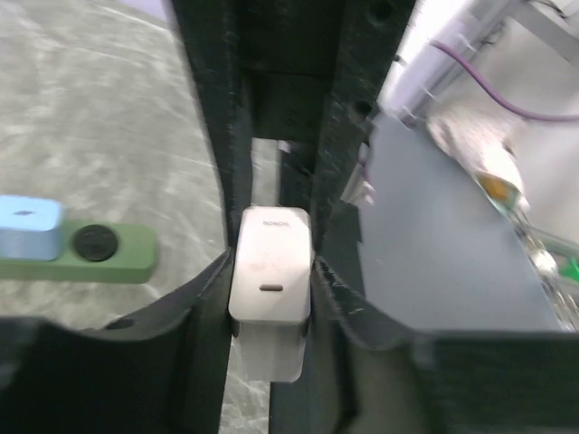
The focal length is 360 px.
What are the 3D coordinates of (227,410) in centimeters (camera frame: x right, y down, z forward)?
(-5.1, 16.0, 29.3)

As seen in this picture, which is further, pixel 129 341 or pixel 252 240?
pixel 252 240

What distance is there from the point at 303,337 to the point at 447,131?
0.709 meters

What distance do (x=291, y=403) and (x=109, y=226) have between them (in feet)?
0.747

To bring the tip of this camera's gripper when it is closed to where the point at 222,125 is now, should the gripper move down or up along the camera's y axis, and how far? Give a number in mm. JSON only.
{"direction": "up", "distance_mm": 53}

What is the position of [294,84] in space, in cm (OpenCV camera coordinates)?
(0.3, -5.8, 15.2)

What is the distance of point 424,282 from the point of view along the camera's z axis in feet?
1.598

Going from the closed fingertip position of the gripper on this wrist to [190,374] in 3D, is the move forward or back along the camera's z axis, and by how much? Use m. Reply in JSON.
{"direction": "back", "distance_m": 0.071}

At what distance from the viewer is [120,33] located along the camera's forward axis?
530 millimetres

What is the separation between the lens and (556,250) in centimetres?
68.7

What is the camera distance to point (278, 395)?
0.317m

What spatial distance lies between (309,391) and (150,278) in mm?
183

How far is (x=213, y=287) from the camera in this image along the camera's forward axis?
10.3cm

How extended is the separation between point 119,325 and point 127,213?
31.5 centimetres

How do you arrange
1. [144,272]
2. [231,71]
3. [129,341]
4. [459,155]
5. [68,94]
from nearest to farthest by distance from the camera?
[129,341], [231,71], [144,272], [68,94], [459,155]

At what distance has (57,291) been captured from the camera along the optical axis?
291mm

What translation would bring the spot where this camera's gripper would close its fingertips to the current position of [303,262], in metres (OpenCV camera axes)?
(0.012, -0.001, -0.015)

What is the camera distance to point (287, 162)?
1.658ft

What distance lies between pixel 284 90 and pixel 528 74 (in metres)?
0.777

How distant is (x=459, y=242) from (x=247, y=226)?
529 millimetres

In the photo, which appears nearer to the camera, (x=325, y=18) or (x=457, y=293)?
(x=325, y=18)

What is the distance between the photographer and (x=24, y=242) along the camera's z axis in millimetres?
250

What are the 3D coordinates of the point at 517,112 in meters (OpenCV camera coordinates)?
(0.475, -0.222, 0.727)

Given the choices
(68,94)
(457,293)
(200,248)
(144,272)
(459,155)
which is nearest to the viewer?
(144,272)

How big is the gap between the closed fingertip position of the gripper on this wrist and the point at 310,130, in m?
0.073

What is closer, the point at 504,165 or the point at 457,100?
the point at 504,165

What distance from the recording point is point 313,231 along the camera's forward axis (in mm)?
148
